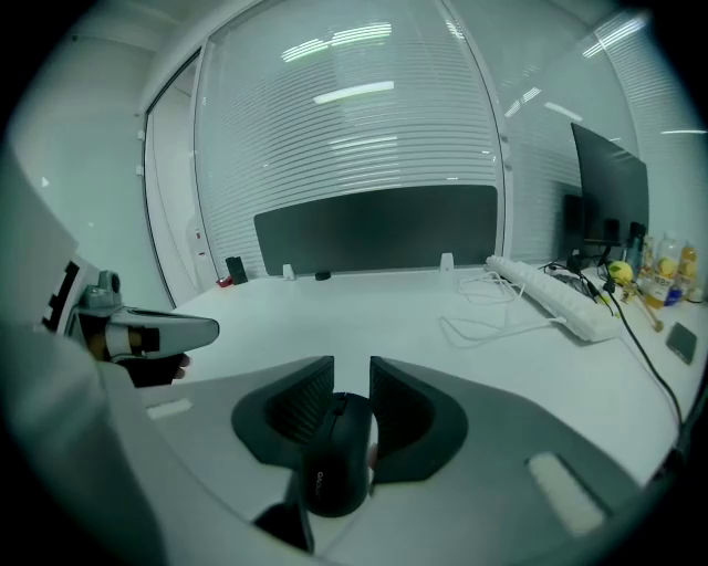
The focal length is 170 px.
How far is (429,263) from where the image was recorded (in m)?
0.480

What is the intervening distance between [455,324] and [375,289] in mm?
218

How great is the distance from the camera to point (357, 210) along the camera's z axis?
1.532ft

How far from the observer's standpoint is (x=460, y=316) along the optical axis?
267 millimetres

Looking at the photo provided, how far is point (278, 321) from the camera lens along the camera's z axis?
337 millimetres

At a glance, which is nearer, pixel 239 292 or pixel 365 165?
pixel 365 165

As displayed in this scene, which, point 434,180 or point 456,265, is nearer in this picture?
point 434,180

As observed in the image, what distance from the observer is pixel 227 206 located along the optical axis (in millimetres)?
580

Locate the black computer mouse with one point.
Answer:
[334,459]

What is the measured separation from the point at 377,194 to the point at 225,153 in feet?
2.204

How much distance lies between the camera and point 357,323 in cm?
30.0

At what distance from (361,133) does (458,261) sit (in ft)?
1.597

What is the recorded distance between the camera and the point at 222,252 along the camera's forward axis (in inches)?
26.30

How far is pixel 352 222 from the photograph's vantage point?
483 mm

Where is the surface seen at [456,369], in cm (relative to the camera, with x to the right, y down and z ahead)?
(12.6, 11.5, 17.2)

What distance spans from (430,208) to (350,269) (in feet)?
0.997

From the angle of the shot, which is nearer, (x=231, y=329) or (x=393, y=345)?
(x=393, y=345)

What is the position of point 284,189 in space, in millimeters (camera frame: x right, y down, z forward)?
(-239, -299, 515)
